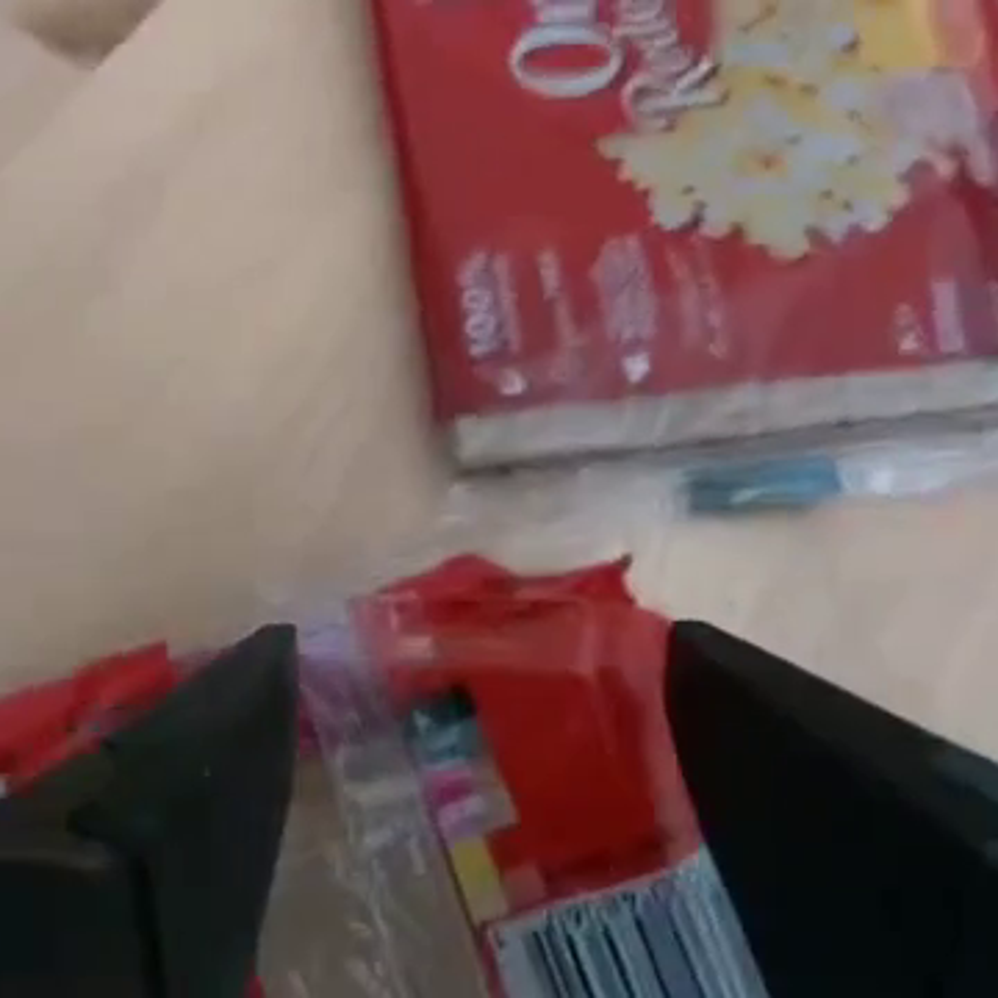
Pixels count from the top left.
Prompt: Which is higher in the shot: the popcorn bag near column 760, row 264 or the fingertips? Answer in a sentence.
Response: The popcorn bag near column 760, row 264 is higher in the shot.

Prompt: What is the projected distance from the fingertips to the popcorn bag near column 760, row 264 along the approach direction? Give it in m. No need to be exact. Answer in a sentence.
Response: The forward distance from the fingertips along the gripper's pointing direction to the popcorn bag near column 760, row 264 is 0.04 m.

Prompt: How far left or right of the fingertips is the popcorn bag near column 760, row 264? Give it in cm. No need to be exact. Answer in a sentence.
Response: The arm's lateral step to align the jaws with the popcorn bag near column 760, row 264 is 5 cm right.

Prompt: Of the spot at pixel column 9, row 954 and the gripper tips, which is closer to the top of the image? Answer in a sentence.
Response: The gripper tips are closer to the top edge than the spot at pixel column 9, row 954.

